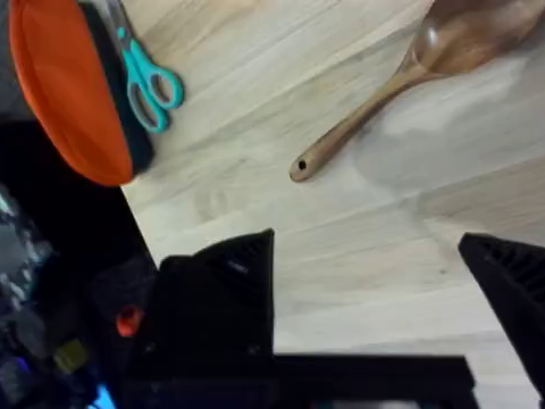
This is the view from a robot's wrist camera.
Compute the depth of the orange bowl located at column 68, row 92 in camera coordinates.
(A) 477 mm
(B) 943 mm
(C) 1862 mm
(A)
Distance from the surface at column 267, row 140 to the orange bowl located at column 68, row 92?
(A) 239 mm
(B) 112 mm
(A)
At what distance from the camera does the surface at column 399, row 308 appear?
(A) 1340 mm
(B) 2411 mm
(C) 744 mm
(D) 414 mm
(D)
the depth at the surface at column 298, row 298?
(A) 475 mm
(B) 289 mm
(A)
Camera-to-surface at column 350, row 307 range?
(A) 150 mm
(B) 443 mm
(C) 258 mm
(B)
